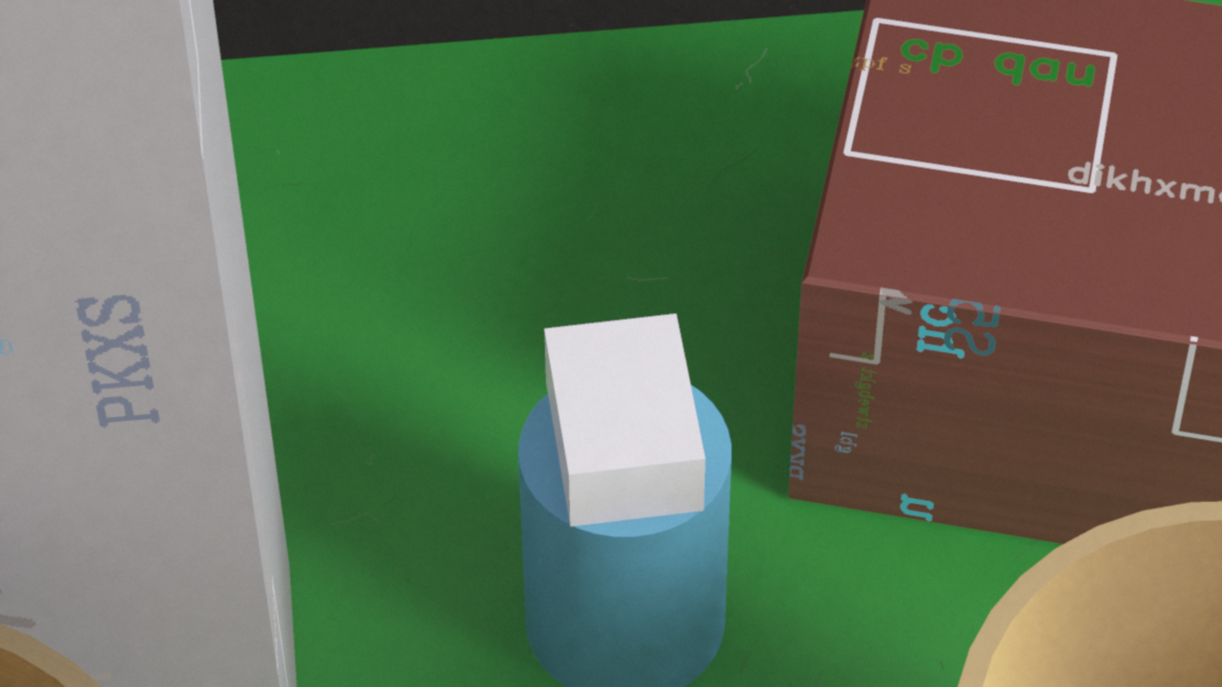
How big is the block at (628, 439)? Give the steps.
True span ≈ 2.9 cm
Edge pixels: (609, 322), (641, 517)
Span in pixels = sqrt((641 - 609)^2 + (517 - 322)^2) = 198 px
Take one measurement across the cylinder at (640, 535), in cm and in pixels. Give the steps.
True span ≈ 3.0 cm
Edge pixels: (522, 535), (727, 535)
Span in pixels = 727 - 522 = 205 px
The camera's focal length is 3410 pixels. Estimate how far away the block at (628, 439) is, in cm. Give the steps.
Depth = focal length * true span / span in pixels = 3410 * 2.9 / 198 = 49.9 cm
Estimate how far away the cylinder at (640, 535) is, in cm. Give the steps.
Depth = focal length * true span / span in pixels = 3410 * 3.0 / 205 = 49.9 cm
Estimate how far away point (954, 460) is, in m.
0.529
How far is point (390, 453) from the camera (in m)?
0.552
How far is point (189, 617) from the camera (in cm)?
44.6
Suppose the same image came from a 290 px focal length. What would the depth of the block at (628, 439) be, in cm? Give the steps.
Depth = focal length * true span / span in pixels = 290 * 2.9 / 198 = 4.2 cm
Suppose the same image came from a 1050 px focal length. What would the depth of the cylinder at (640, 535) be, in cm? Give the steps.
Depth = focal length * true span / span in pixels = 1050 * 3.0 / 205 = 15.4 cm
